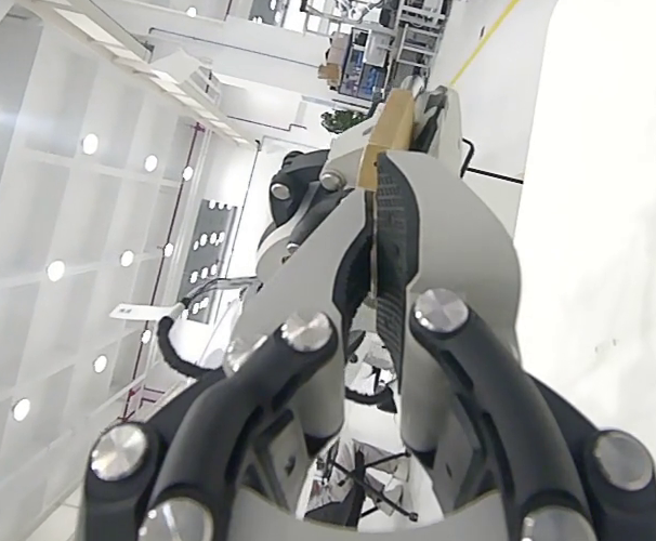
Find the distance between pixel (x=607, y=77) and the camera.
~0.39 m
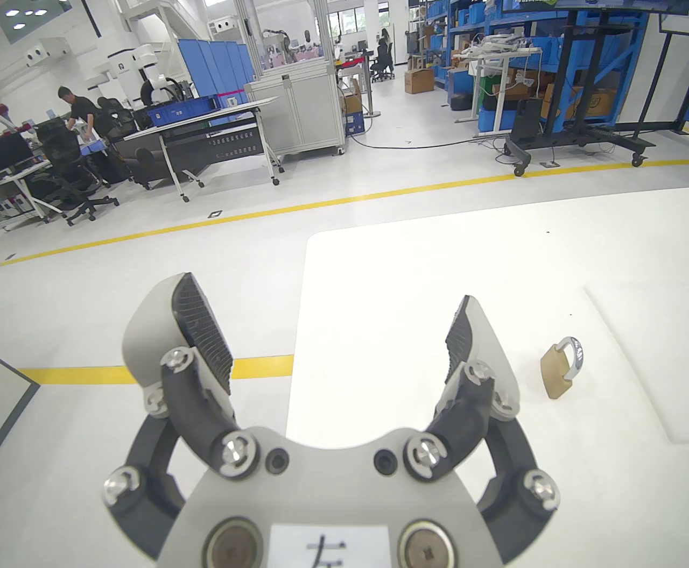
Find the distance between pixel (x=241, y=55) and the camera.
~5.99 m
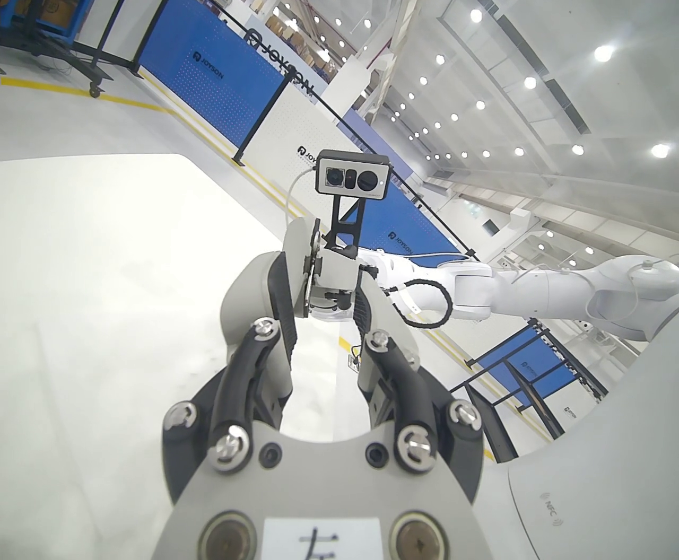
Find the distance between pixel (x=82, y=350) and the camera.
~0.23 m
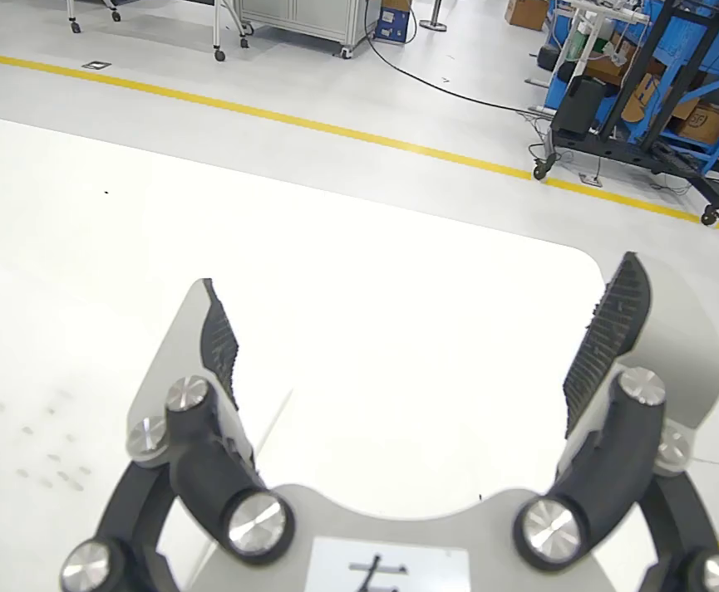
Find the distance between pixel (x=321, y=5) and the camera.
~2.78 m
